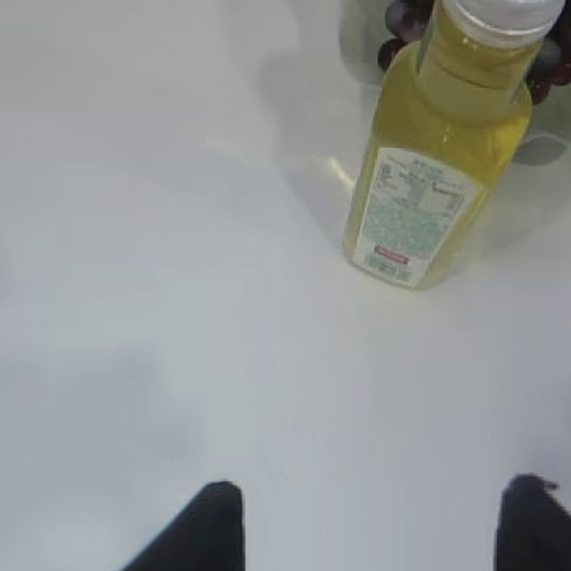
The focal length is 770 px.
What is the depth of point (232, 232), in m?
0.424
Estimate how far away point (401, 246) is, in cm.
37.7
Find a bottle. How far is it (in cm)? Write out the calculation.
Pixel: (453, 112)
Opposite edges: (379, 100), (519, 142)
Apparent size = sqrt((519 - 379)^2 + (142 - 100)^2) = 146 px
Actual size ≈ 5.8 cm
Depth = focal length * actual size / apparent size = 770 * 5.8 / 146 = 30.6 cm
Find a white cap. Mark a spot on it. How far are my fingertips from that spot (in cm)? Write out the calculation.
Where the fingertips would meet: at (373, 533), depth ≈ 12.0 cm
White cap: at (505, 13), depth ≈ 24.7 cm
Forward = object depth - fingertip depth = 24.7 - 12.0 = 12.7 cm
Right of the fingertips ≈ 4.4 cm
Down from the fingertips ≈ -13.2 cm
Distance = sqrt(forward^2 + right^2 + down^2) = sqrt(12.7^2 + 4.4^2 + (-13.2)^2) = 18.8 cm
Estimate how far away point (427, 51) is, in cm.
28.1
